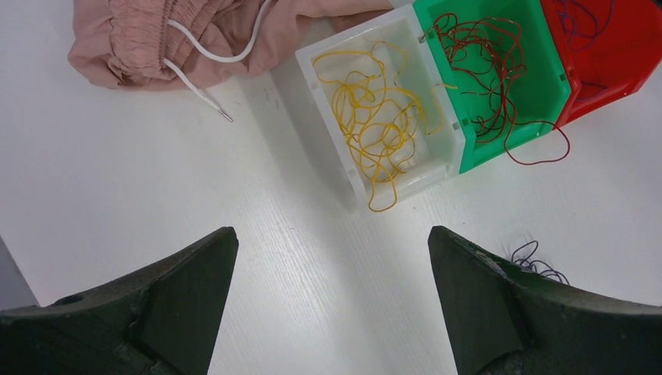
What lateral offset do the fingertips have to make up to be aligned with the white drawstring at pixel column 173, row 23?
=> For the white drawstring at pixel column 173, row 23: 0.151 m to the left.
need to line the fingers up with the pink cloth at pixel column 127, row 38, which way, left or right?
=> Looks like left.
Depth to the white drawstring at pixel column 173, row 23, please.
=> Looks like 0.317 m.
